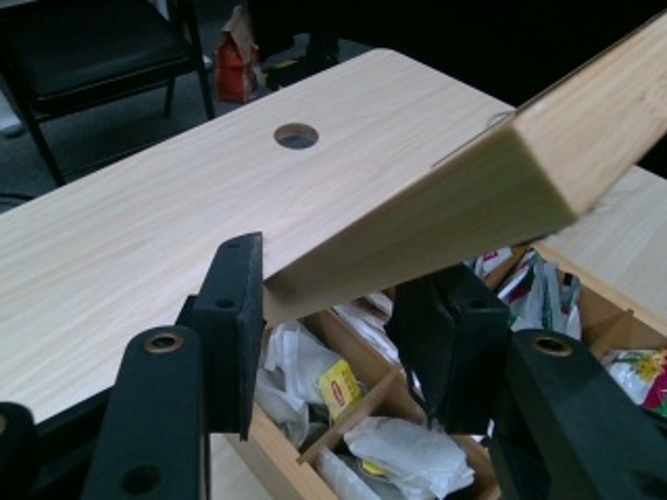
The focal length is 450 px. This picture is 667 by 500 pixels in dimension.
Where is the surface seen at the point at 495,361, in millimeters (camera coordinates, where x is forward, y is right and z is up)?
(79, 27, -19)

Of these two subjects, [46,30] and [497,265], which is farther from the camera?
[46,30]

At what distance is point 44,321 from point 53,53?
93.0 centimetres

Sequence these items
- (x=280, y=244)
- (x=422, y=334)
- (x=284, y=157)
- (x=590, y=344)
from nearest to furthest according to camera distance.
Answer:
(x=422, y=334) < (x=590, y=344) < (x=280, y=244) < (x=284, y=157)

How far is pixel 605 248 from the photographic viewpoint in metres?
0.429

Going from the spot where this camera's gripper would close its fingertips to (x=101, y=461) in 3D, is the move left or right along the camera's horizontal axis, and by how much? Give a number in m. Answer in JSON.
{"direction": "left", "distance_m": 0.025}

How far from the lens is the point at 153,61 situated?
1.012 meters

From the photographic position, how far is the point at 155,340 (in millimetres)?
69

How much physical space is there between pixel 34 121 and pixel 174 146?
2.333 ft

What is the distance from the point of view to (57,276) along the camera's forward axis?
0.348 m

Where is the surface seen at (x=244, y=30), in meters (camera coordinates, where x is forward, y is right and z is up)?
(1.470, -0.295, 0.730)

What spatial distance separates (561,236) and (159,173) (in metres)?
0.390

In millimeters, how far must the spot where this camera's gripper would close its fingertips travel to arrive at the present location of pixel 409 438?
153

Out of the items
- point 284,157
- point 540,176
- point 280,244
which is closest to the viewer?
point 540,176

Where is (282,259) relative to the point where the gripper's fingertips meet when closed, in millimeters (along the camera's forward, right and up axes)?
(271, -44, -2)

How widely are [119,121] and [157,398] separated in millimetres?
1686

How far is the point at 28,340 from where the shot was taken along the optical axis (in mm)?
310

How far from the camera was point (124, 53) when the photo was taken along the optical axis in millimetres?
992

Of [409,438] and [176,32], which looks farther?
[176,32]

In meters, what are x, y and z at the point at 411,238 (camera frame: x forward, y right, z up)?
(0.067, 0.011, 0.002)

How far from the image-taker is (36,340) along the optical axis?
31.1 cm

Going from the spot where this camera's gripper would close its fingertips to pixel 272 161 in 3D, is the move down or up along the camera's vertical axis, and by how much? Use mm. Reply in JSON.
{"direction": "up", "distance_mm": 99}

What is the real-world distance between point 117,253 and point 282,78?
146.1cm

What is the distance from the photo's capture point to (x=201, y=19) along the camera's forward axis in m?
2.005

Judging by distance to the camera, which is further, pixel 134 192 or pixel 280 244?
pixel 134 192

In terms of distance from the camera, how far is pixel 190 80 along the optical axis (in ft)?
5.612

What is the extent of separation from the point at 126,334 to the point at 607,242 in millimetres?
423
